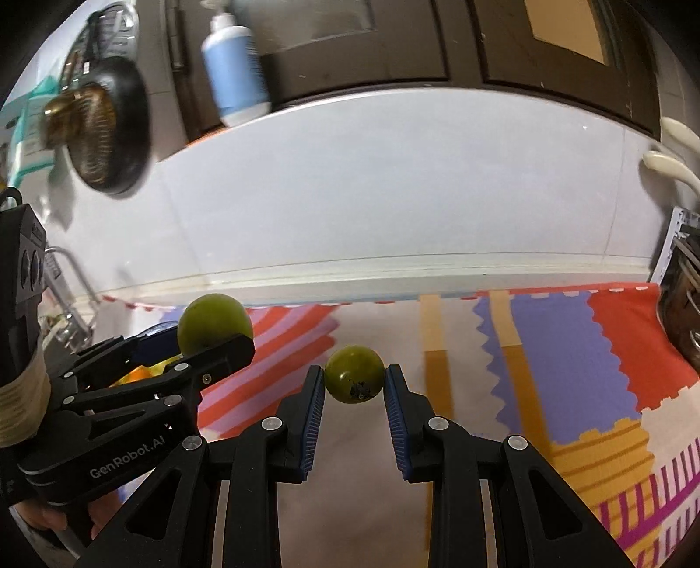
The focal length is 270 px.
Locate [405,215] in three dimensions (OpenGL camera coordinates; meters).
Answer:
(0.055, 0.092, -0.275)

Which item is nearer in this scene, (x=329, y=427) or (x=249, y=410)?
(x=329, y=427)

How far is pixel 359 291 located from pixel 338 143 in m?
0.173

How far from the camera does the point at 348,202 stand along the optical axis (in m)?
0.273

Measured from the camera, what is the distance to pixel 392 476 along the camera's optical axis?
0.588ft

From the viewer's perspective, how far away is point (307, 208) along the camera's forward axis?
0.933ft

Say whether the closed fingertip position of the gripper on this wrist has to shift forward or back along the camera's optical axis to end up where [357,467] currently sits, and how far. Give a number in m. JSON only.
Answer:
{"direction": "forward", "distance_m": 0.061}

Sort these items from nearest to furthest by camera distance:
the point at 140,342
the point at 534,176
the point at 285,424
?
the point at 285,424
the point at 140,342
the point at 534,176

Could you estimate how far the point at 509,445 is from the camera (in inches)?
2.47

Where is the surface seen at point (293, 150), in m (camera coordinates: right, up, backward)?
(-0.062, 0.154, -0.241)

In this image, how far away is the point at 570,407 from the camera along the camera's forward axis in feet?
0.589

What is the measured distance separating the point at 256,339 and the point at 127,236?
31.3cm

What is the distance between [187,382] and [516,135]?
1.059 ft

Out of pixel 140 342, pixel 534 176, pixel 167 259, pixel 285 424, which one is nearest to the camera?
pixel 285 424

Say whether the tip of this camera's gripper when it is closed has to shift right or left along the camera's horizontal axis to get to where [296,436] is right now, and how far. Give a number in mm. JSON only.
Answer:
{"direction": "left", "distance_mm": 19}

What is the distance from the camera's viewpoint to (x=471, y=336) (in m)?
0.275

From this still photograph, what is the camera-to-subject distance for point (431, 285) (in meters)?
0.308

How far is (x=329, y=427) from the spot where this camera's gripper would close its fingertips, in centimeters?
12.3

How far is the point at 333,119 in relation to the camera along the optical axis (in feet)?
0.708

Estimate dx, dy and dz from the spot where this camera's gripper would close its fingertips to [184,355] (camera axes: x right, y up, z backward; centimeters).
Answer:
(-10.3, 0.4, -0.8)

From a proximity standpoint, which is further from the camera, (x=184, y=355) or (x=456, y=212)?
(x=456, y=212)

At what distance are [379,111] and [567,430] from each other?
34.1 cm

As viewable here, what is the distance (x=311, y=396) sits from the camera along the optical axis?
0.097m

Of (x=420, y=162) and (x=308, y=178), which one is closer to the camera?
(x=420, y=162)

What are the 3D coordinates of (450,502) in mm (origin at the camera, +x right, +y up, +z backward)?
(22, -47, -47)

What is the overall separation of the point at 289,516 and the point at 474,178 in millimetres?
351

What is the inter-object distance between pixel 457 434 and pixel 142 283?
22.01 inches
